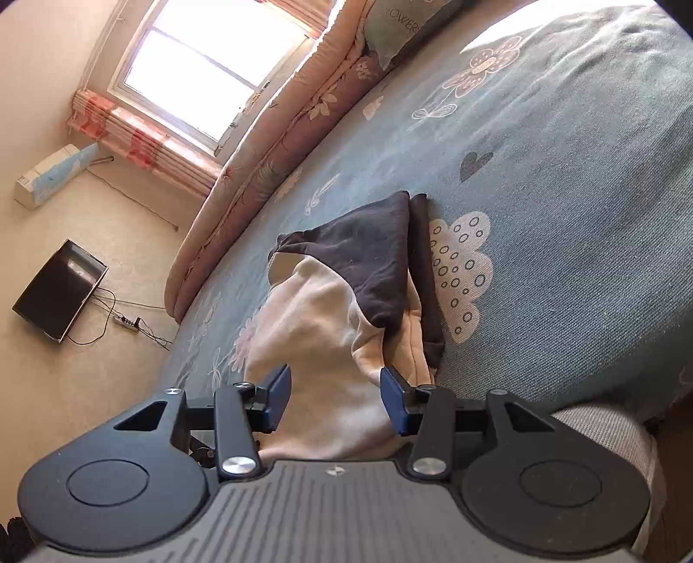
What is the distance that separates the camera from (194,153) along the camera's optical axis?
244.7 cm

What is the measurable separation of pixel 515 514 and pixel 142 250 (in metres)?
2.832

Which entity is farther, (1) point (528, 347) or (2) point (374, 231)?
(2) point (374, 231)

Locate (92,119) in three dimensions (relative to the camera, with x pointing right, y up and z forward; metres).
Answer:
(-2.290, 1.683, 2.024)

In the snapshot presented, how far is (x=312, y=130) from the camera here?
0.974 meters

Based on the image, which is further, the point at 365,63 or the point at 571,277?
the point at 365,63

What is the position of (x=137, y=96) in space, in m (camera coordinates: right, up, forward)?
(-1.838, 1.877, 2.141)

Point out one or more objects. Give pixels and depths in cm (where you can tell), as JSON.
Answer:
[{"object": "rolled pink floral quilt", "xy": [276, 143], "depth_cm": 104.4}, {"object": "bedspread", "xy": [563, 173], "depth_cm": 17.6}, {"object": "cream cloth", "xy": [320, 329], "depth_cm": 25.3}, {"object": "bright window", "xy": [207, 61]}]

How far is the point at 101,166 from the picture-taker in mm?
2280

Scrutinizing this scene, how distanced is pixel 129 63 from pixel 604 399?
11.361 ft

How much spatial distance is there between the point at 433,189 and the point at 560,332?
21.1cm

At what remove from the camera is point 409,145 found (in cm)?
41.1

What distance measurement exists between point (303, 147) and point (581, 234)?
1.020m

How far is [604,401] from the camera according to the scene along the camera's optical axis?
0.368ft

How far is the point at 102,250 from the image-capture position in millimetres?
2026

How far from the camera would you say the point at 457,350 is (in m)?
0.201

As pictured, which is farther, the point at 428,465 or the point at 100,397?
the point at 100,397

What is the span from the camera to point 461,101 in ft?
1.158
